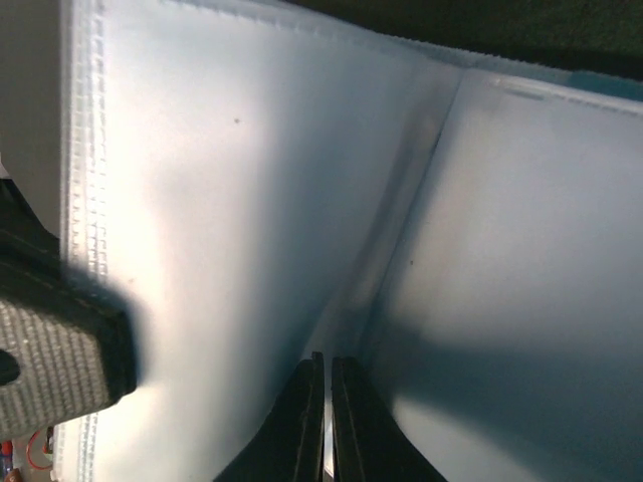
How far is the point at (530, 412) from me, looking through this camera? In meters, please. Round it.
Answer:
0.07 meters
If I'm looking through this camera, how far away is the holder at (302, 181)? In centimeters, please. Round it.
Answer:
7 centimeters
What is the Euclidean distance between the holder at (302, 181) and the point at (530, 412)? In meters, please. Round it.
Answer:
0.06 meters
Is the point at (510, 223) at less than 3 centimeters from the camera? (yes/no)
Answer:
no
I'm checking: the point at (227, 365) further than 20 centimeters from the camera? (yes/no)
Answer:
no
